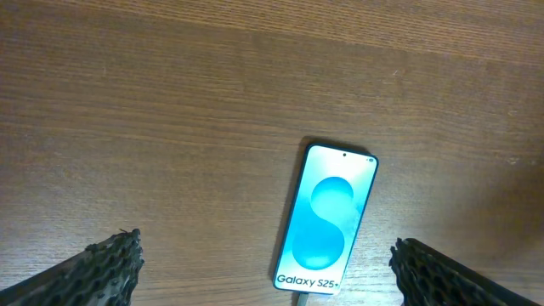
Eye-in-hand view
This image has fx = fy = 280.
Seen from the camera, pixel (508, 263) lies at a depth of 34 cm.
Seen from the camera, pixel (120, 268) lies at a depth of 8 cm.
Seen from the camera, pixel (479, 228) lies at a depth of 32 cm.
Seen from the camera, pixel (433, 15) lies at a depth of 26 cm.
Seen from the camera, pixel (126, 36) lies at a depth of 22 cm.
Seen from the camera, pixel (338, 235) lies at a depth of 28 cm.
